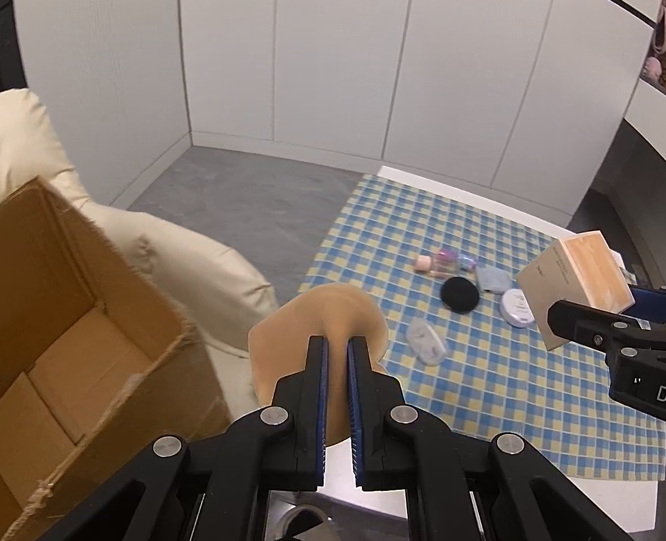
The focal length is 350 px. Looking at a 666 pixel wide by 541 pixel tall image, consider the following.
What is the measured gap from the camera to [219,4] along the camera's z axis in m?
0.93

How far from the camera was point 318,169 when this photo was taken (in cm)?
138.7

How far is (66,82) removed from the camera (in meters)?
0.66

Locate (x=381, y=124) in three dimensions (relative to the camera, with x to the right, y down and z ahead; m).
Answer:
(0.181, -0.543, 1.197)

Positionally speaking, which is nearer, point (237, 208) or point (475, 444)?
point (475, 444)

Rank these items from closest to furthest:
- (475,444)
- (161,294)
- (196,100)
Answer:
(475,444)
(161,294)
(196,100)

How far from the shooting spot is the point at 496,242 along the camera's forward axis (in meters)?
0.51

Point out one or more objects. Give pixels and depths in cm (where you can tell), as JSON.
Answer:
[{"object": "soft tan teardrop-shaped makeup sponge", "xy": [318, 316], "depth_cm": 13.0}, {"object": "blue-and-yellow checked cloth", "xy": [504, 387], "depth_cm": 34.3}, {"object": "open brown cardboard box", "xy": [25, 330]}, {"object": "greyish pouch", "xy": [494, 280], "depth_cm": 43.6}]

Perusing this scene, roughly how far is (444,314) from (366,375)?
1.096ft

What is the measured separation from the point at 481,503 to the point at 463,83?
1.23 metres

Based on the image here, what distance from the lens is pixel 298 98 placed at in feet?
3.91

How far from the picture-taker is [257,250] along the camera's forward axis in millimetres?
1075

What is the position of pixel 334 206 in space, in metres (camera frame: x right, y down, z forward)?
(0.004, -0.230, 1.239)

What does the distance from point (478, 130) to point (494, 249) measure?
82.1 cm

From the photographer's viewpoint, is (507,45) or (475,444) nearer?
(475,444)

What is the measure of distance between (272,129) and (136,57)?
0.63 meters

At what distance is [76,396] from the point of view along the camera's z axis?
0.31 meters

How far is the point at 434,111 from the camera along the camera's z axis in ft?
3.62
